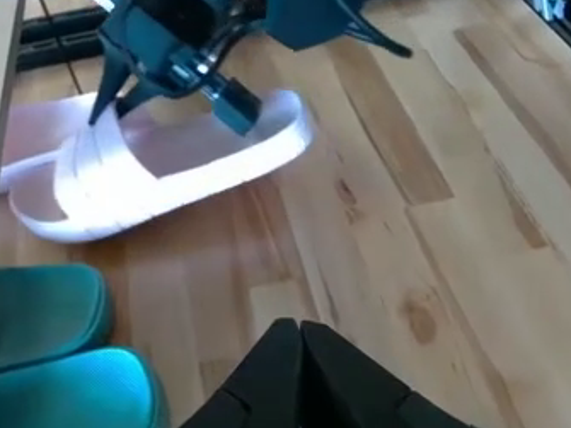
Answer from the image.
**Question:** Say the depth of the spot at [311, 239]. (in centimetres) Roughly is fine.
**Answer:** 43 cm

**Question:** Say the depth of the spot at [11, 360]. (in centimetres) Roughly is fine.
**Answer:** 34 cm

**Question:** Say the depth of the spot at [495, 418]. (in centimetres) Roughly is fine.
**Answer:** 33 cm

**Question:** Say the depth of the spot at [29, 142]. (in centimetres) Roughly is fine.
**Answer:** 49 cm

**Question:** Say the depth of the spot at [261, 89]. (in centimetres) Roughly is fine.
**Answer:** 56 cm

